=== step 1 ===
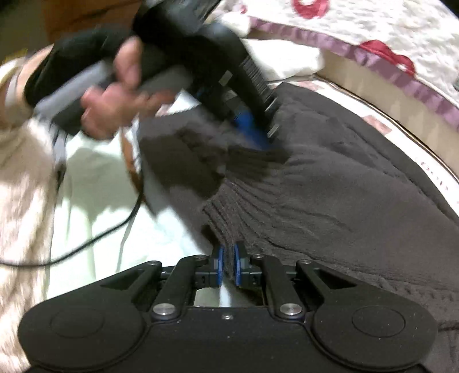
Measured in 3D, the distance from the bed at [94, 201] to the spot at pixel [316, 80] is 21.9 inches.
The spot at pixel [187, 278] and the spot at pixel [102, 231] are 5.6 inches apart.
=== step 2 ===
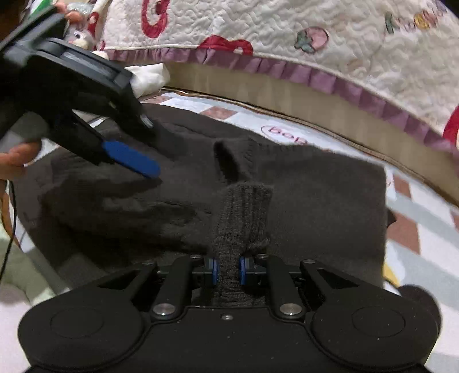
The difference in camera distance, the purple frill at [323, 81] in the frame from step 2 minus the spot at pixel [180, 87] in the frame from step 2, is -8.0 inches.
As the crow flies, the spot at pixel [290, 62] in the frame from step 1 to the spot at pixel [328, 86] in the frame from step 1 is 4.7 inches.
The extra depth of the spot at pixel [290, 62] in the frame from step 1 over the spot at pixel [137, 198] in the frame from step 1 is 8.4 inches.
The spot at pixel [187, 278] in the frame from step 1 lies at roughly 2.9 inches from the camera.
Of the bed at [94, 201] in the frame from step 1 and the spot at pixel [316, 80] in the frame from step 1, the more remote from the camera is the spot at pixel [316, 80] in the frame from step 1.
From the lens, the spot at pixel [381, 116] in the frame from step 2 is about 12.6 inches away.
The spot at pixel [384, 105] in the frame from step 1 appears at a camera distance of 14.6 inches.
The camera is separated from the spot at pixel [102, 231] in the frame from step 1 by 6.9 inches.
